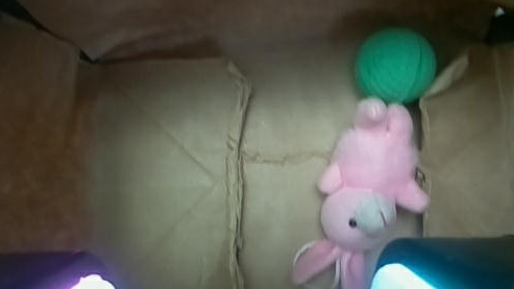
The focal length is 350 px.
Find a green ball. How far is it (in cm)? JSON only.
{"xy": [393, 65], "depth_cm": 16.5}
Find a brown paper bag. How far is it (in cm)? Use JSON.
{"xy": [164, 178], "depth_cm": 20.0}
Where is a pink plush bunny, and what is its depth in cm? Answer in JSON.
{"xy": [368, 193], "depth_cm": 16.4}
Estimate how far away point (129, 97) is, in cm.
20.5
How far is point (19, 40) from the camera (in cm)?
13.4
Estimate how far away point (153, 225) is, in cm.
19.7
